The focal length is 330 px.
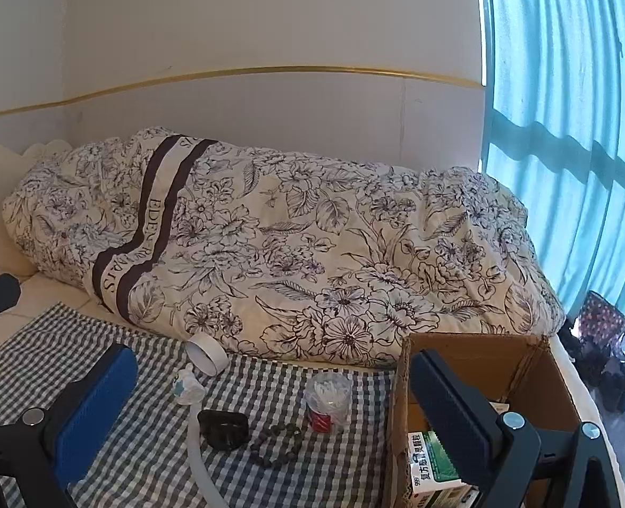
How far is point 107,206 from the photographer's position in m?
0.834

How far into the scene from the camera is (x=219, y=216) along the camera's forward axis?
827 mm

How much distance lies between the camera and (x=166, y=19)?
1.088 m

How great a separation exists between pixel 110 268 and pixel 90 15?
154.9cm

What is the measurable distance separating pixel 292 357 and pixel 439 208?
46.1 cm

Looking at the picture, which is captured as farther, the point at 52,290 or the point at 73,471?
the point at 52,290

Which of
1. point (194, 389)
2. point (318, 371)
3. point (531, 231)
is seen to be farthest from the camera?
point (531, 231)

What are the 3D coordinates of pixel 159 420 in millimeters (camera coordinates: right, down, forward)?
(-233, 264, 427)

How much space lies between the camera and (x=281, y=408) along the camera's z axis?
47.5cm

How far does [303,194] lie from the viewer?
823mm

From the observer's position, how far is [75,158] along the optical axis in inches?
33.78

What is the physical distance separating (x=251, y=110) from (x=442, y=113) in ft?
2.467

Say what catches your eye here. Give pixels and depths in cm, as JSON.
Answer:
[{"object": "cardboard box", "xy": [488, 354], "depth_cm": 40.6}]

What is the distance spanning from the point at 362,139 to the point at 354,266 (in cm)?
69.6

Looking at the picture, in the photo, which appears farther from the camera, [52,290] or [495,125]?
[495,125]

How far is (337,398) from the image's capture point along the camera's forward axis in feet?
1.356

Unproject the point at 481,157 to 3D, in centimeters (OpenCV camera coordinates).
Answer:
(69.3, -38.1, 116.3)

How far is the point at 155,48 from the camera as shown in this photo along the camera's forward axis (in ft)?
3.765
